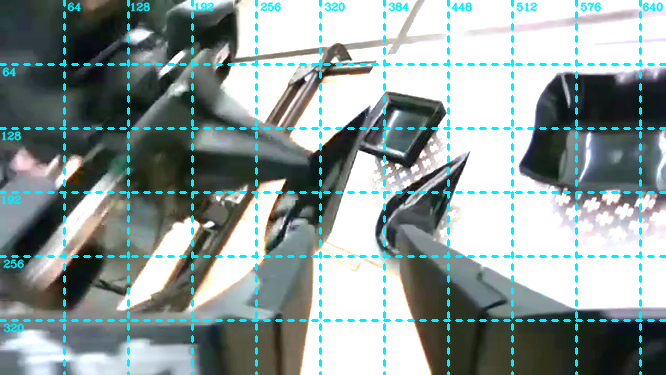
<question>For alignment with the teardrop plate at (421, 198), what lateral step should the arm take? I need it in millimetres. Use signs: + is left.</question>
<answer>-60</answer>
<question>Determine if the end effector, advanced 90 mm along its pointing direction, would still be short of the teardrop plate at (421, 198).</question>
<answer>Yes.</answer>
